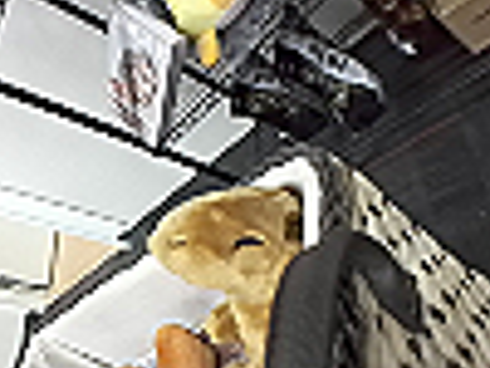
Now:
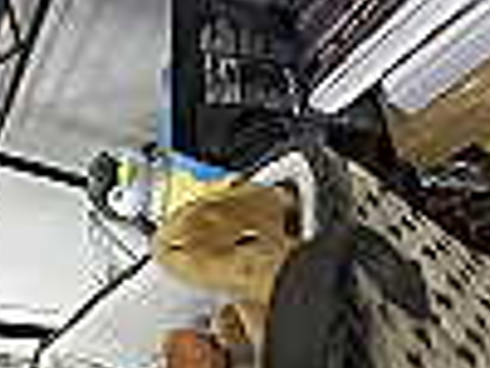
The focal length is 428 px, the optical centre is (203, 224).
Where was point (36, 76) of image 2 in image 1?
out of view
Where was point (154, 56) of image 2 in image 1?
out of view
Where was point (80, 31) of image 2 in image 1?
out of view
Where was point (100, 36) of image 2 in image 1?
out of view
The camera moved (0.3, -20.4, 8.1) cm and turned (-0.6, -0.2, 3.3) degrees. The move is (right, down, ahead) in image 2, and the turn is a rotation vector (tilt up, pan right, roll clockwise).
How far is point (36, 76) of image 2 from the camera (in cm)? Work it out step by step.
Same point in image 1: out of view, so can't triangulate
Depth by eye ~ 65.6 cm
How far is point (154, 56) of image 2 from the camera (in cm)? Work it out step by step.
Same point in image 1: out of view, so can't triangulate
Depth by eye ~ 66.8 cm
